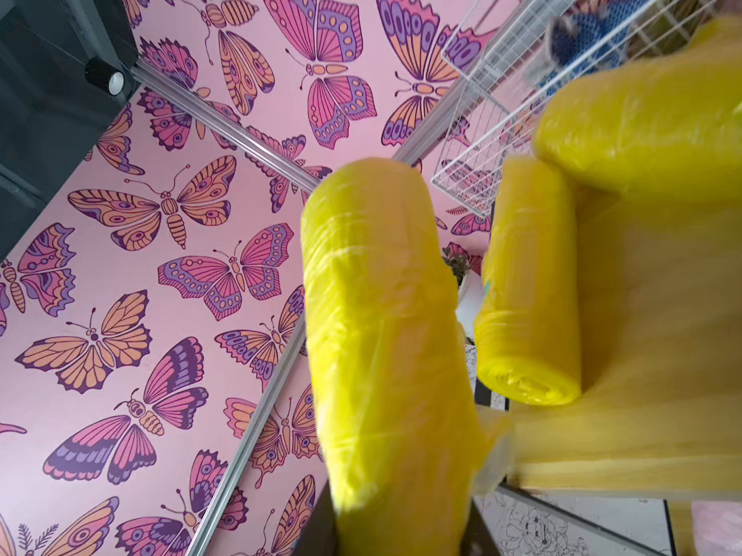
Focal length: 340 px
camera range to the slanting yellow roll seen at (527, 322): 16cm.
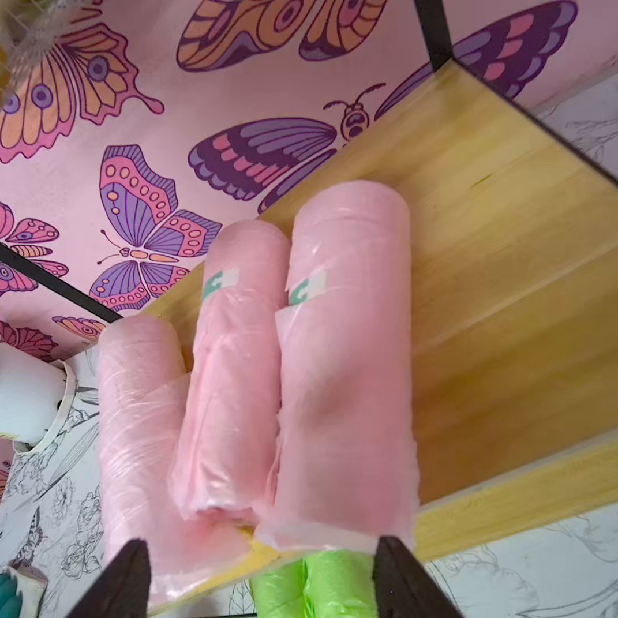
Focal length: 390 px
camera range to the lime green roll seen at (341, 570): 26cm.
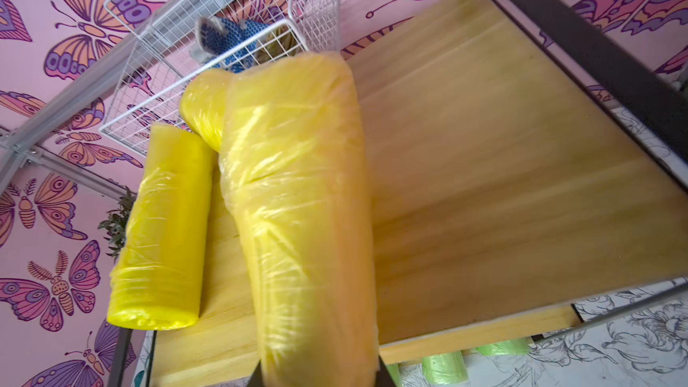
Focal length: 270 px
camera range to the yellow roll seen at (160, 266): 16cm.
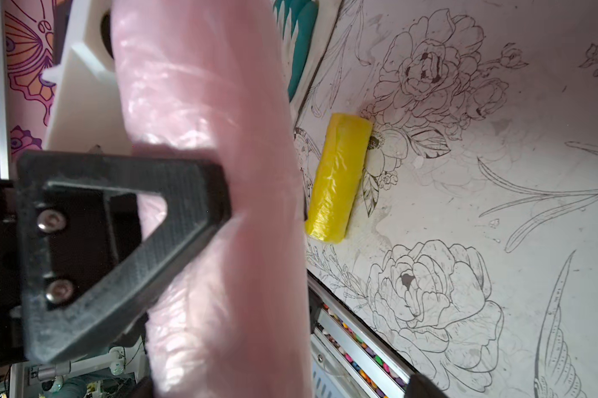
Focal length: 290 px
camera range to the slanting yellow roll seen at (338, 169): 33cm.
